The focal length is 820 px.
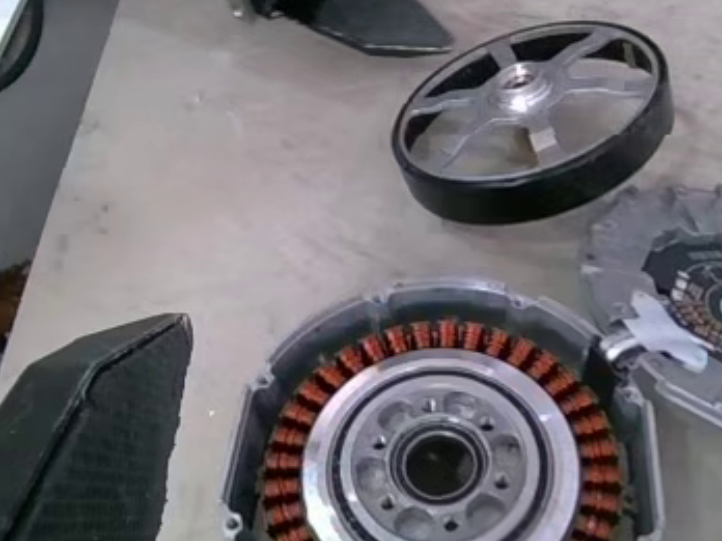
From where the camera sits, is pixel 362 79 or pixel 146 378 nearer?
pixel 146 378

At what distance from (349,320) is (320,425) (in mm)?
30

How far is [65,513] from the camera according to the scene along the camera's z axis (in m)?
0.067

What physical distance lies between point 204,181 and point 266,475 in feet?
0.426

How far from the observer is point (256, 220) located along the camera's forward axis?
273 millimetres

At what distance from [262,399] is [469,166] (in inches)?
4.17

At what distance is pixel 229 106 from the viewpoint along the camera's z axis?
0.312m

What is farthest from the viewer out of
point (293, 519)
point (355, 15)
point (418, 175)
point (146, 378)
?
point (355, 15)

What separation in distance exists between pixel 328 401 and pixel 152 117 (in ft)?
0.547

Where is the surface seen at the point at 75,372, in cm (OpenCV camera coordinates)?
(-2.7, 0.9, 7.8)

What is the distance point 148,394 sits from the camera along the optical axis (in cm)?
9.0

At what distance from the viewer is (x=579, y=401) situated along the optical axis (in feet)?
0.607

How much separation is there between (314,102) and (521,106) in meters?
0.083

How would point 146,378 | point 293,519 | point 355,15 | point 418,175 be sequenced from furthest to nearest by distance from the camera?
point 355,15 → point 418,175 → point 293,519 → point 146,378

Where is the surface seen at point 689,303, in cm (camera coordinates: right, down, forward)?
(8.3, 0.8, 20.5)

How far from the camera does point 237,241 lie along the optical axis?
0.269m

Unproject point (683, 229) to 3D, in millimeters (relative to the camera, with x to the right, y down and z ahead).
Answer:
(89, -11, 222)

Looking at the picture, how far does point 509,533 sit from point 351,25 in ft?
0.662

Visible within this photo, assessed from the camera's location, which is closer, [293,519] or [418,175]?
[293,519]

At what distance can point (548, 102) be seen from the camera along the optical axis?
0.835 ft

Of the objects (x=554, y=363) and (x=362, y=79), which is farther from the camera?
(x=362, y=79)

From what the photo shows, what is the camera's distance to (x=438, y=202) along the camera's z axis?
0.241m

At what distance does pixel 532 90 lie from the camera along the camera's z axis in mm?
260
